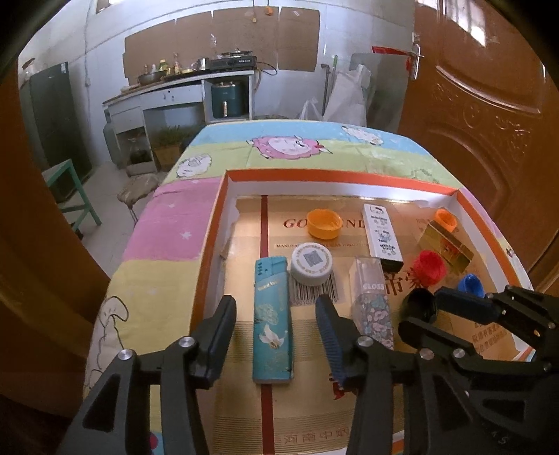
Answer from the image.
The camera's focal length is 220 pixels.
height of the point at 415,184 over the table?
~2.9 centimetres

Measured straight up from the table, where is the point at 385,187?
~2.0 centimetres

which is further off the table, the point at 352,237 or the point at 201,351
the point at 201,351

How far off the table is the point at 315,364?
~0.0 centimetres

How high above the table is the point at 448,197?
~2.1 centimetres

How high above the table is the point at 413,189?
~2.2 centimetres

